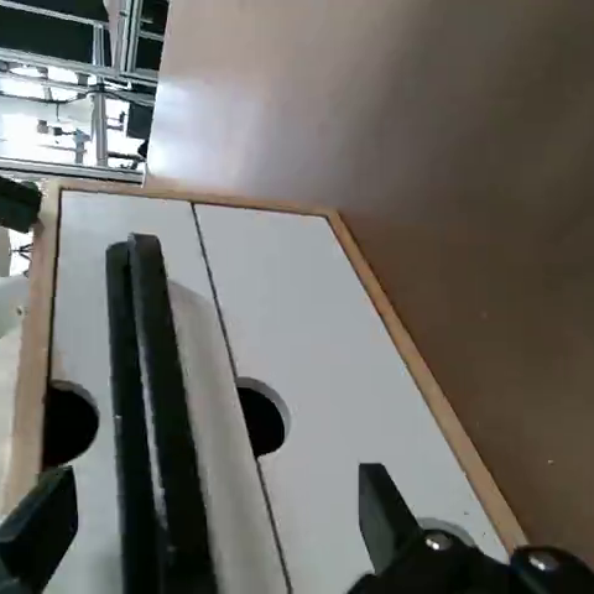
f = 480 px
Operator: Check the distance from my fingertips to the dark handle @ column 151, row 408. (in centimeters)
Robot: About 3.1 cm from the dark handle @ column 151, row 408.
